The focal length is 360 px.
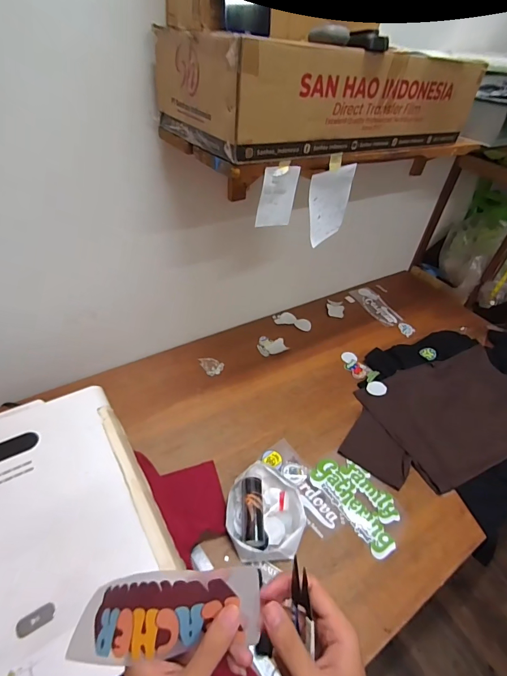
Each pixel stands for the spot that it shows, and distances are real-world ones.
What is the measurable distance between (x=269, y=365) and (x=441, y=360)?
0.592m

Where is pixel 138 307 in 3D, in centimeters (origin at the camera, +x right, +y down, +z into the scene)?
(-34.8, -9.1, 107.3)

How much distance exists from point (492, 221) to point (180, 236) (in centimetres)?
136.1

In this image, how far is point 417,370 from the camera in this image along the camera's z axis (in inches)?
45.64

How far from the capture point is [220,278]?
3.802 feet

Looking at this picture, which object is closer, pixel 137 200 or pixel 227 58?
pixel 227 58

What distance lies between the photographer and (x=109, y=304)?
3.325 feet

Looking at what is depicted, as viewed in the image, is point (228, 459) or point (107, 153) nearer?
point (107, 153)

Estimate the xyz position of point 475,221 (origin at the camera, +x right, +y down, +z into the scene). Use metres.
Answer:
(0.979, -0.515, 1.568)

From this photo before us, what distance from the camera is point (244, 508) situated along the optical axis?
2.542 feet

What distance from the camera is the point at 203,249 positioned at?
107.8cm

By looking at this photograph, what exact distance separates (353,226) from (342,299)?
0.293 metres

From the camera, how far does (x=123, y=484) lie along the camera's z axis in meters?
0.656

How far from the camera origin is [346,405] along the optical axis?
1.074 metres

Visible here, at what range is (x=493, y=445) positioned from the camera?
101.1 cm

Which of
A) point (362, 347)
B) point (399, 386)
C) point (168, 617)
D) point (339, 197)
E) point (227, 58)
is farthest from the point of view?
point (362, 347)

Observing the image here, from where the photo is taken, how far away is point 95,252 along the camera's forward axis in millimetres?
919

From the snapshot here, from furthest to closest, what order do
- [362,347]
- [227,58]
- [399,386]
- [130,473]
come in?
[362,347]
[399,386]
[130,473]
[227,58]

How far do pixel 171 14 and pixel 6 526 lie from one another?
0.933 m

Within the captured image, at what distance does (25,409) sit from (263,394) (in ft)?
1.973

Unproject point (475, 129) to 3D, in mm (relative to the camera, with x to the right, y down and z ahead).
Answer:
(563, -530, 904)

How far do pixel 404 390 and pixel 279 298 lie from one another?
52.9cm
